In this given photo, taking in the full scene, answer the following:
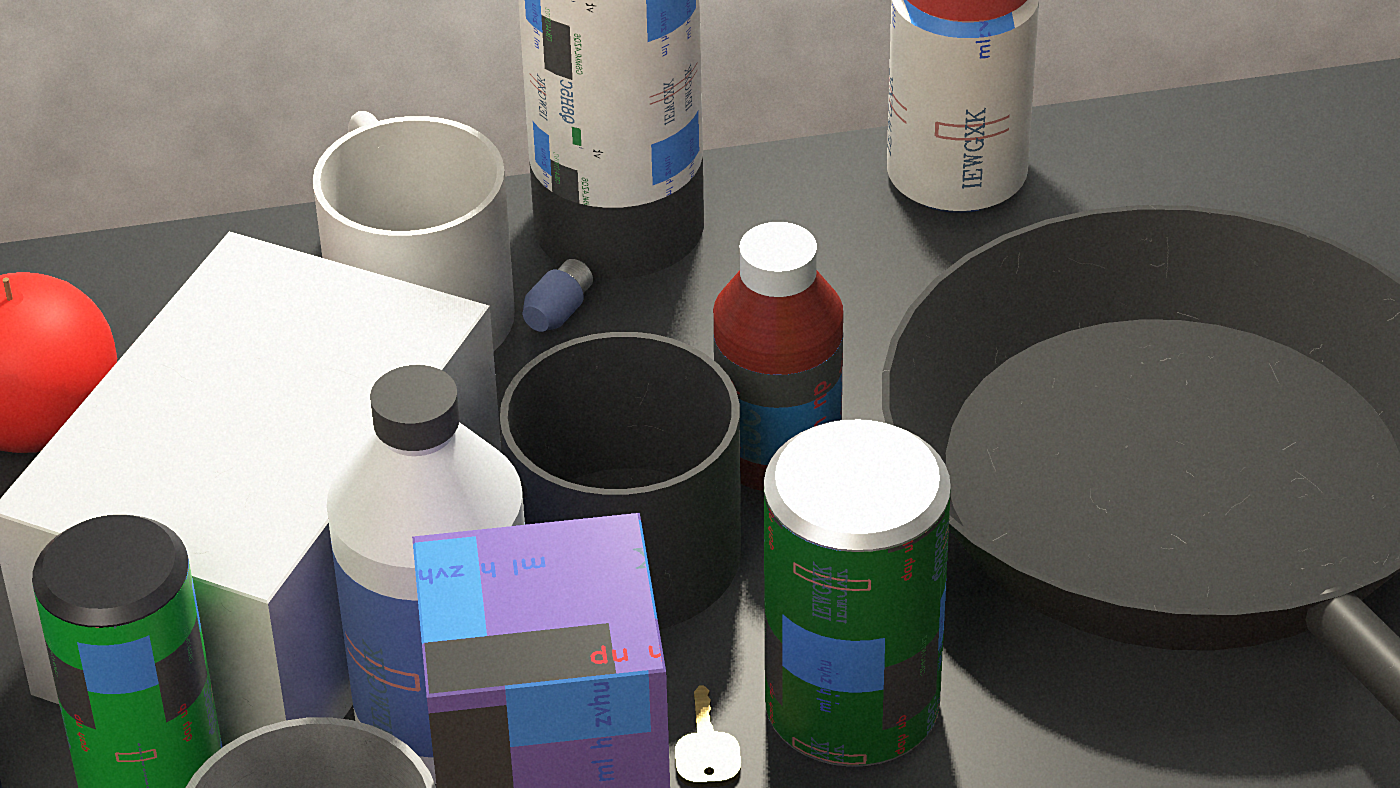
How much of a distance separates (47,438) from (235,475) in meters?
0.160

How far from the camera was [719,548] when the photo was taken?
124.0cm

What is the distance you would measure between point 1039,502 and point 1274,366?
0.132 m

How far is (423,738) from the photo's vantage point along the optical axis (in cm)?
117.4

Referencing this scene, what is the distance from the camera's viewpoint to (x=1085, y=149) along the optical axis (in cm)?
146.3

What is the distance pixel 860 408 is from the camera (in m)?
1.338

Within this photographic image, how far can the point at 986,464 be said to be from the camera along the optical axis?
1.306 m

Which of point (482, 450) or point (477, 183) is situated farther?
point (477, 183)

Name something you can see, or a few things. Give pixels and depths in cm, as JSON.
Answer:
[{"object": "plug", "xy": [557, 295], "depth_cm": 136.6}, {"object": "can", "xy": [854, 591], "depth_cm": 112.5}]

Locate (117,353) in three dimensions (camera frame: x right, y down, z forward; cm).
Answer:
(-24.9, -1.7, 137.1)

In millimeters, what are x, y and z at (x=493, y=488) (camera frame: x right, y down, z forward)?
(-72, 33, 1124)

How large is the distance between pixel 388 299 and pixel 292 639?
156mm

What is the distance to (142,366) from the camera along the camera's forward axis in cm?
121.6

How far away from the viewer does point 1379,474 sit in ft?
4.257

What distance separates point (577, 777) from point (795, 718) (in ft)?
0.670

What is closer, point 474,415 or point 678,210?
point 474,415

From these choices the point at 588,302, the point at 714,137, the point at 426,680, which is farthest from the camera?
the point at 714,137

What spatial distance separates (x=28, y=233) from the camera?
1.853 m
